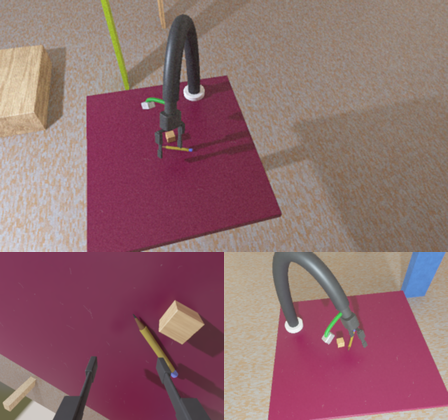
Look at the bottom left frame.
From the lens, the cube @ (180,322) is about 4.5 inches away.
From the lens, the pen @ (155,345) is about 6.5 inches away.
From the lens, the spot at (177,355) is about 6.8 inches away.
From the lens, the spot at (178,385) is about 8.1 inches away.
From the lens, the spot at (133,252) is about 4.8 inches away.
